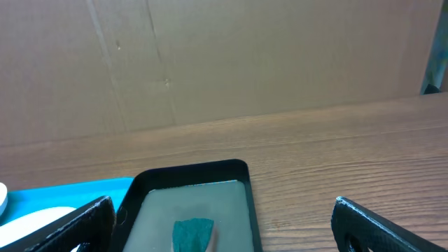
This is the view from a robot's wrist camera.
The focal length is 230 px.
How far are the tips of the gripper jaws from the black tray at column 227, row 170? (Unit: cm) 28.7 centimetres
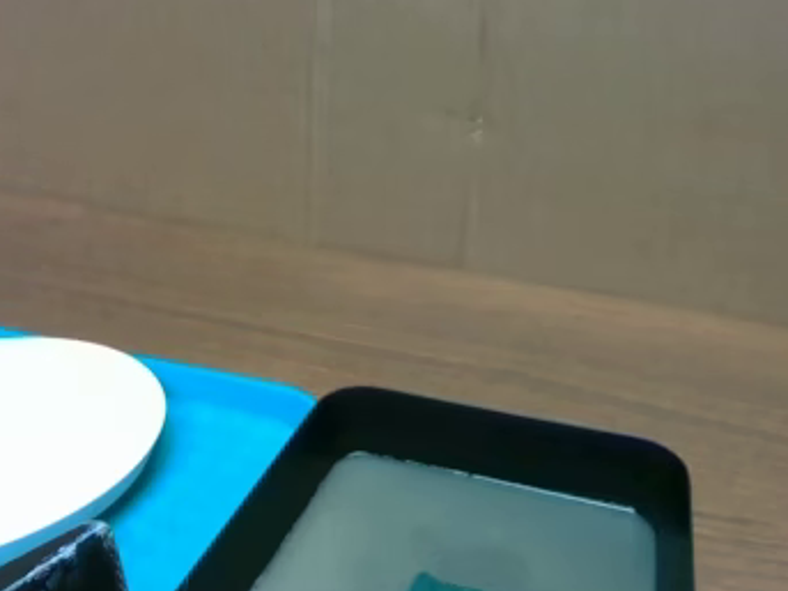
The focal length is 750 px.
How far are the tips of the gripper jaws from the black tray at column 582, row 463? (Unit: cm) 29.6 centimetres
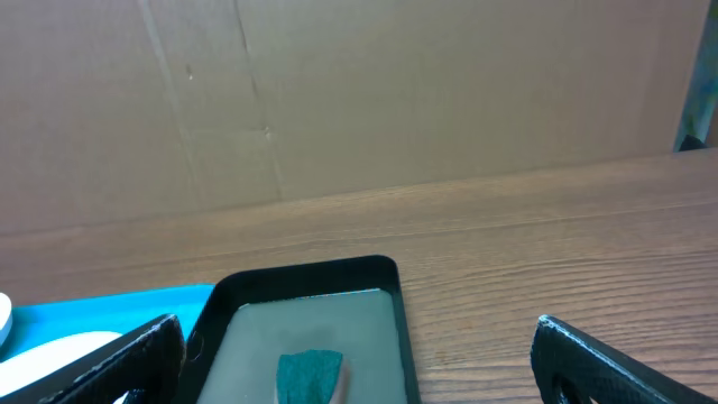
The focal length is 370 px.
How far are the tips of the gripper jaws from the black tray at column 365, row 273? (Unit: cm) 28.7 centimetres
